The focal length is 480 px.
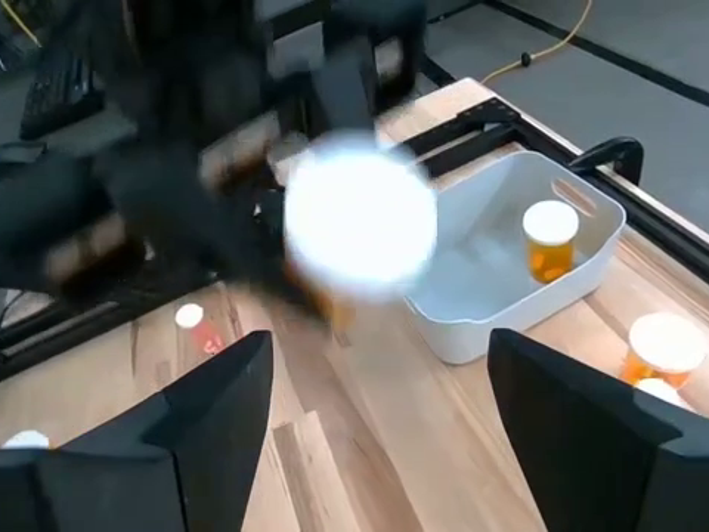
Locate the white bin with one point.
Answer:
[508, 296]

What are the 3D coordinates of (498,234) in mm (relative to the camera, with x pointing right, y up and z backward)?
(155, 34, -521)

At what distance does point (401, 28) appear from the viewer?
19.6 cm

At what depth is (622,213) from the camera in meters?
0.401

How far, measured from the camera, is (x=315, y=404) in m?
0.441

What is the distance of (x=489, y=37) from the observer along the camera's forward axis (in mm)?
2599

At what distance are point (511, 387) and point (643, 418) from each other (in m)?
0.030

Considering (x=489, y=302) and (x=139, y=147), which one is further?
(x=489, y=302)

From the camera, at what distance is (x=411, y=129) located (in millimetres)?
674

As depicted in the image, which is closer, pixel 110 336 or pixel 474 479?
pixel 474 479

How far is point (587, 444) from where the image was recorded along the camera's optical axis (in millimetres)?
71

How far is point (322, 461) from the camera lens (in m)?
0.403

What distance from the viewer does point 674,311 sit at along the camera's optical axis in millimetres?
419

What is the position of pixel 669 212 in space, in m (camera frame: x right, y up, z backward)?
(0.315, 0.054, -0.483)

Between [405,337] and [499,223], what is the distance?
0.548 ft

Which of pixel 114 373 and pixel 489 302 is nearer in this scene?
pixel 489 302

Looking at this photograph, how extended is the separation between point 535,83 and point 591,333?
209.5cm

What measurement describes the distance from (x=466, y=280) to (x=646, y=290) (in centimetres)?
16.1
